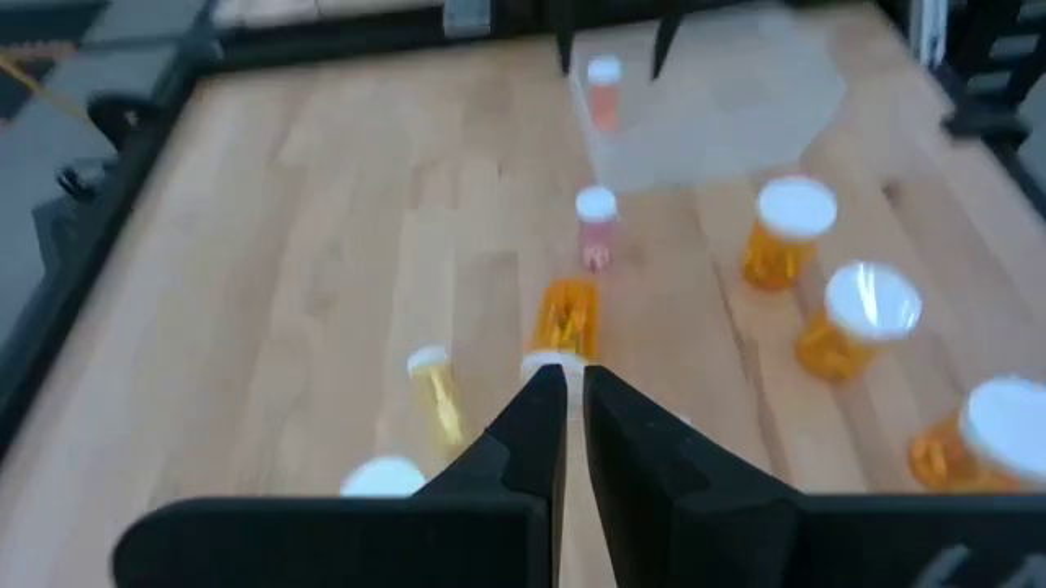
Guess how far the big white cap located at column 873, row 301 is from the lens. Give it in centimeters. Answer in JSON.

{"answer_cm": 28}

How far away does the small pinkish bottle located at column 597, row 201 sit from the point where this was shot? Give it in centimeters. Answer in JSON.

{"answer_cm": 34}

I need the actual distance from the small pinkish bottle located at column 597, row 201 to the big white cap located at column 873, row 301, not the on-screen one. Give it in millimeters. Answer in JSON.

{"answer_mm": 164}

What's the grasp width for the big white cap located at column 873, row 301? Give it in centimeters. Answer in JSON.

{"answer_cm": 5}

